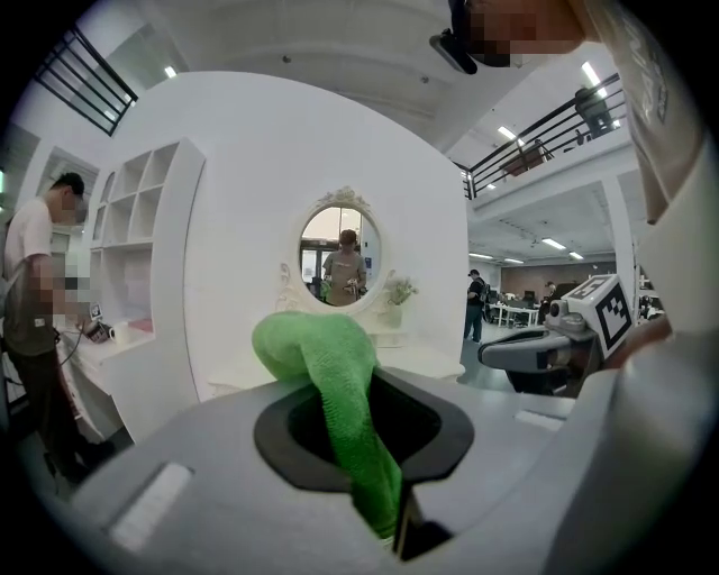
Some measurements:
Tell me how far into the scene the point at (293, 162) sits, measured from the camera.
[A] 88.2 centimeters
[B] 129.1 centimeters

A

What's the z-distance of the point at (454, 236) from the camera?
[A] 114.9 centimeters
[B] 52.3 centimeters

A

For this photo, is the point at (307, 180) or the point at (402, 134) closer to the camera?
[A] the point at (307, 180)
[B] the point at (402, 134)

A

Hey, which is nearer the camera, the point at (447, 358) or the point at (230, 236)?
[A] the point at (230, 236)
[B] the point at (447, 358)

B

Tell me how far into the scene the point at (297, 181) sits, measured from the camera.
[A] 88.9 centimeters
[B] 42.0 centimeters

A

